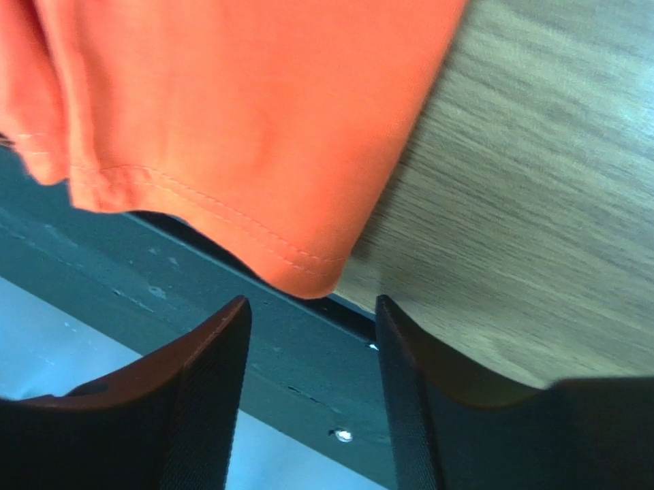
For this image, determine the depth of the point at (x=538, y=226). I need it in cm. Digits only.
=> 11.4
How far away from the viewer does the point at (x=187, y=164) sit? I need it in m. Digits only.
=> 0.140
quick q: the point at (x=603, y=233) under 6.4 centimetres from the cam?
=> no
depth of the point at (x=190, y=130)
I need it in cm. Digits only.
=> 13.2
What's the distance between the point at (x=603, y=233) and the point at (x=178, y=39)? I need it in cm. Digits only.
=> 11.8
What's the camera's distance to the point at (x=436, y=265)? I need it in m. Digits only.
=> 0.137
